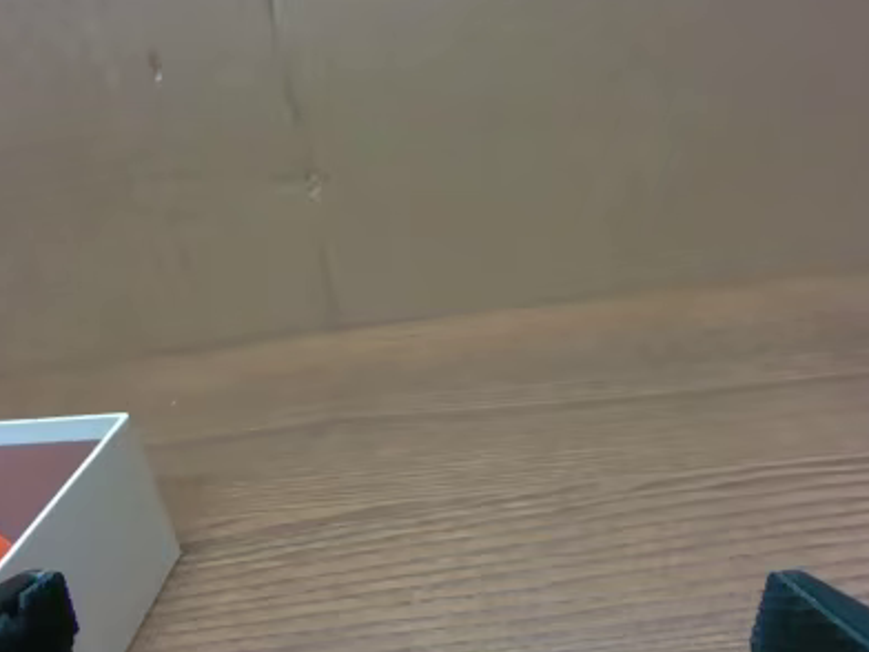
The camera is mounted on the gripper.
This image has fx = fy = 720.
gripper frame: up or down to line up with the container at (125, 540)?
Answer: For pointing at the container at (125, 540), the required vertical shift in the gripper frame is down.
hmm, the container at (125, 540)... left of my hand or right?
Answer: In this image, the container at (125, 540) sits on the gripper's left.
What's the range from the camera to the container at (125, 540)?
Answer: The camera's distance to the container at (125, 540) comes out to 34.7 cm.
